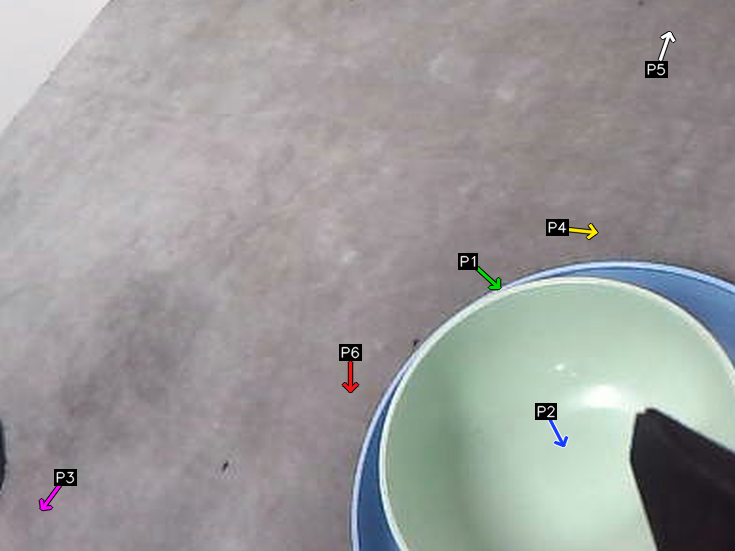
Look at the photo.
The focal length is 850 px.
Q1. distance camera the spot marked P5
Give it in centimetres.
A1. ~47.2 cm

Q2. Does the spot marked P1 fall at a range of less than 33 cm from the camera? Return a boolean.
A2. false

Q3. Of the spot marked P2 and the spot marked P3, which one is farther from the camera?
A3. the spot marked P3

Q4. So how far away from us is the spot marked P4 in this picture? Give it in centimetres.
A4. ~42.8 cm

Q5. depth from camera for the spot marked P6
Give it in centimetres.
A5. ~44.4 cm

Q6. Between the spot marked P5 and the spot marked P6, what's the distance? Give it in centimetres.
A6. ~25.9 cm

